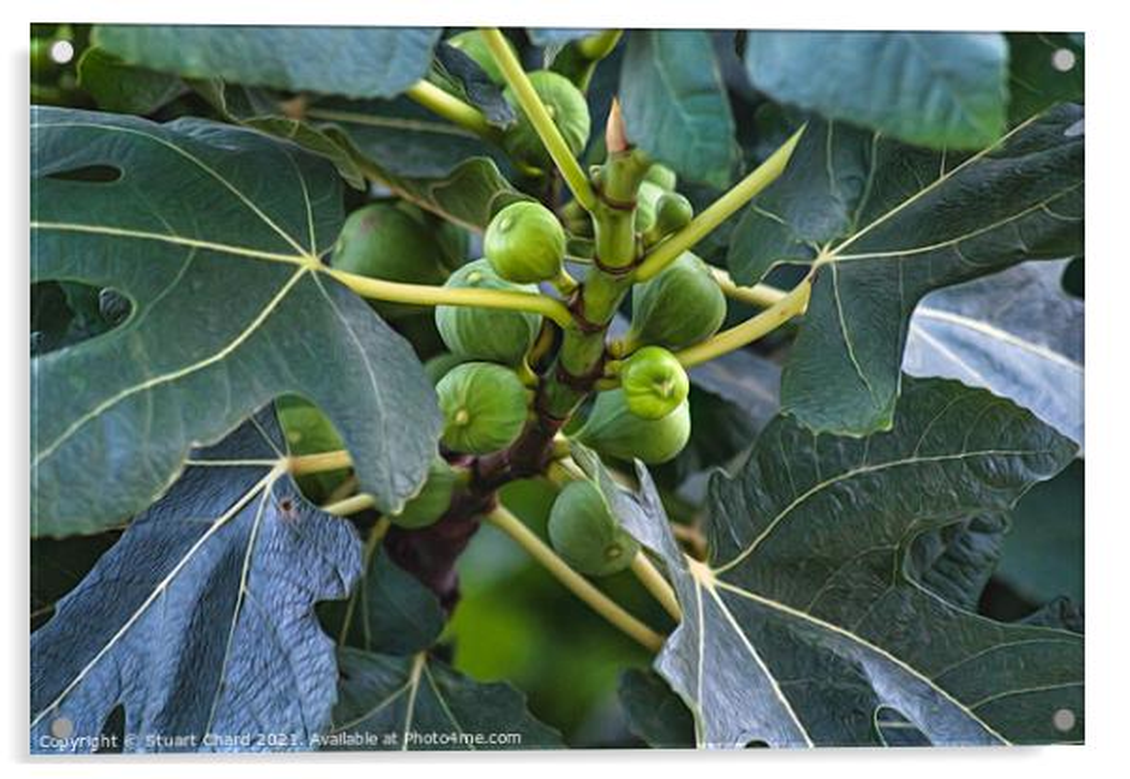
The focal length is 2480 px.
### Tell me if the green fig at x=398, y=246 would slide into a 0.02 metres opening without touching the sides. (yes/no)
No

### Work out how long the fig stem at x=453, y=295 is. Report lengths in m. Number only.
0.073

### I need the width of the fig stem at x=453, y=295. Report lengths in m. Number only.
0.005

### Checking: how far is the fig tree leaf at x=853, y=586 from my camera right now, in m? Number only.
0.799

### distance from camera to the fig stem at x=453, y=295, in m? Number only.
0.726

